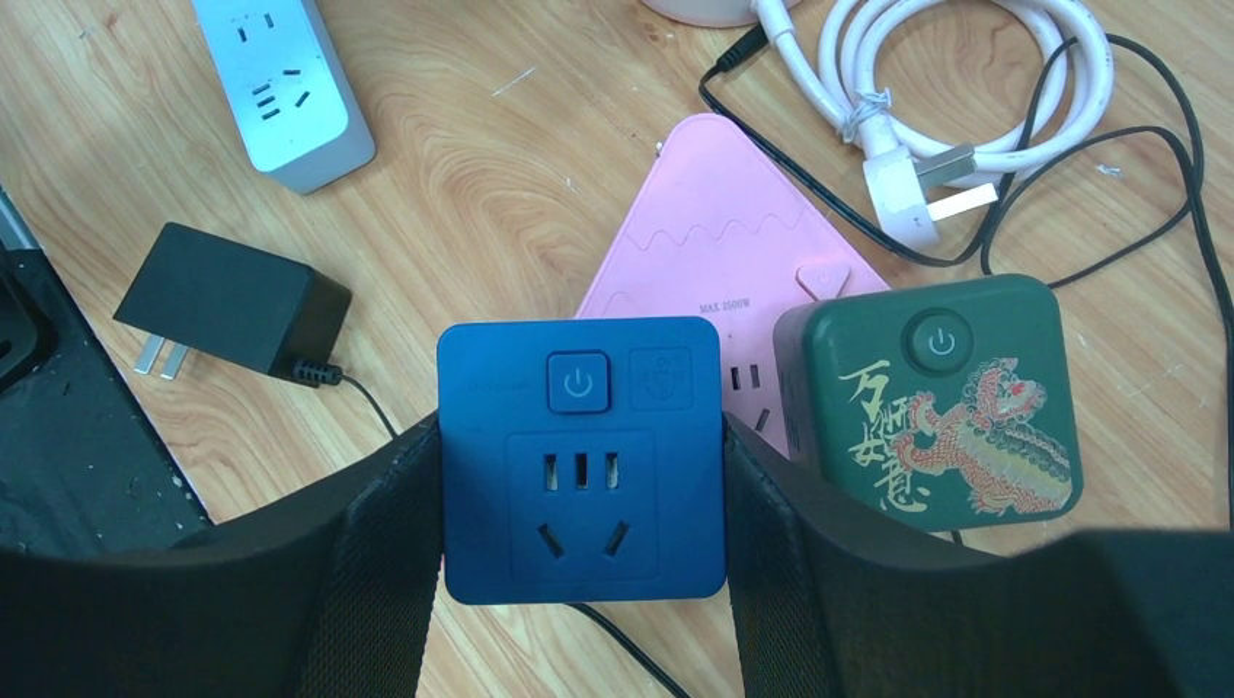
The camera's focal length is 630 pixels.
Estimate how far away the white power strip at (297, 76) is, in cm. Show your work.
True size ≈ 4.7 cm
Opposite edges: (230, 105), (337, 60)
Apparent size = √((337 - 230)² + (105 - 60)²) = 116 px
Depth = focal length × true size / apparent size = 630 × 4.7 / 116 = 25.5 cm
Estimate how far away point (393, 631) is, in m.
0.10
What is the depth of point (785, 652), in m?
0.09
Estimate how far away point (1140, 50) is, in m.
0.23
